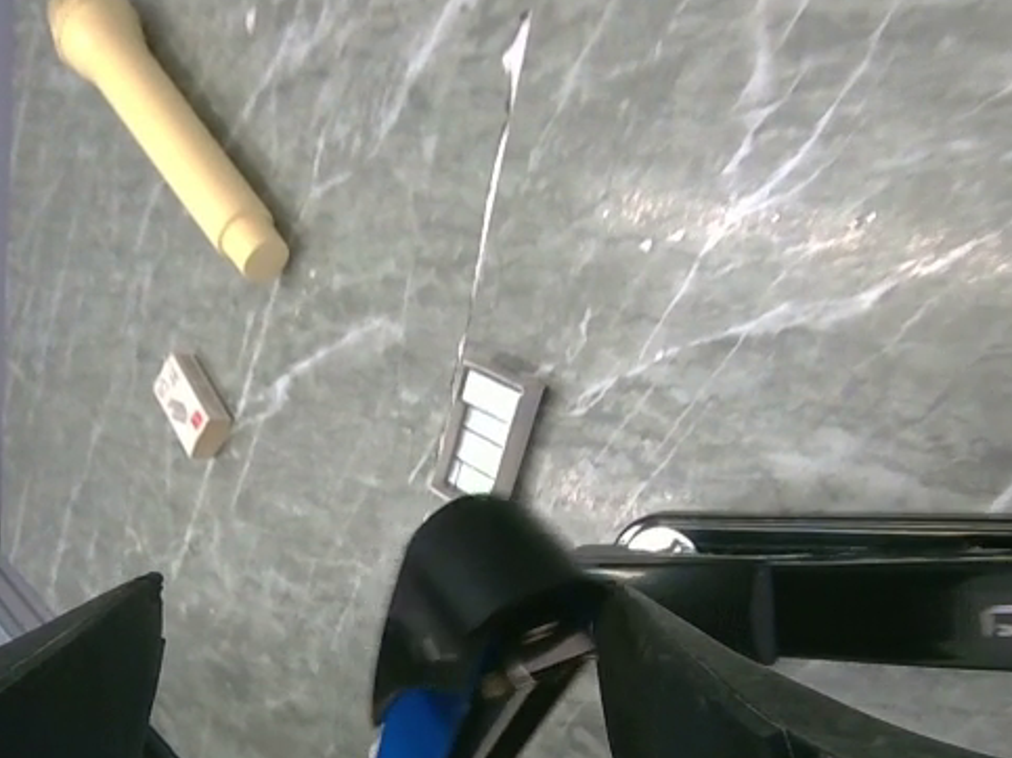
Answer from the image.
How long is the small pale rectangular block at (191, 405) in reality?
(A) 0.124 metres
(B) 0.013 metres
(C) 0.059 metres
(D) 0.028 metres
(C) 0.059 metres
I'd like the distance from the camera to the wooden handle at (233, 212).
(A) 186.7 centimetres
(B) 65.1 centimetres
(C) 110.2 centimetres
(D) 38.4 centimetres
(D) 38.4 centimetres
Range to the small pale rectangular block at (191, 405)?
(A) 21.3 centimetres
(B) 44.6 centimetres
(B) 44.6 centimetres
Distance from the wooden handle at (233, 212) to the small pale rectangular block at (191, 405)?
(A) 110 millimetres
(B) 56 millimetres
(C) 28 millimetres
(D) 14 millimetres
(A) 110 millimetres
